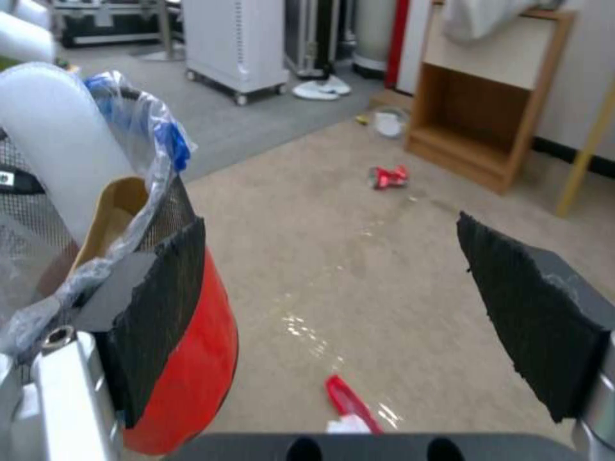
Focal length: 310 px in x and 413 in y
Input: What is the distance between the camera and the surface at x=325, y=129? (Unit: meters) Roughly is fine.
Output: approximately 1.45 m
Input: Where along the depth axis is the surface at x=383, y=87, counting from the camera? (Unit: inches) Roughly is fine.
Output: approximately 81 in
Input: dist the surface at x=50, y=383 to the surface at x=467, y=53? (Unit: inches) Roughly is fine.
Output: approximately 49 in
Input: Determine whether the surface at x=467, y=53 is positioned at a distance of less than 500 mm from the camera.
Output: no
